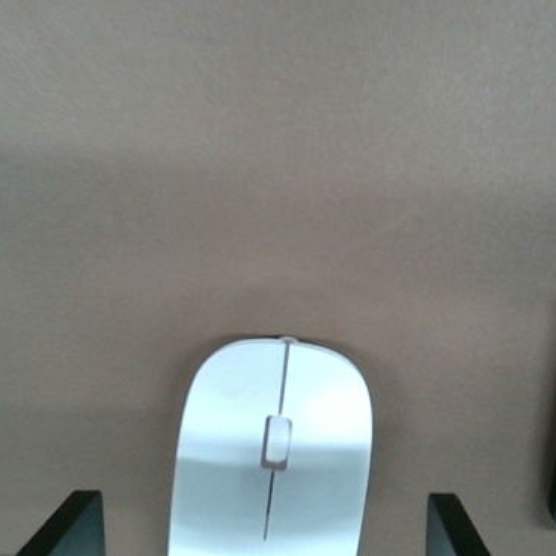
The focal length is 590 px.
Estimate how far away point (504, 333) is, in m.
0.178
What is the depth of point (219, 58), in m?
0.157
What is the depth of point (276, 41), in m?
0.156
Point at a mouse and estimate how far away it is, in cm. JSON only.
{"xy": [271, 475], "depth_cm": 16.8}
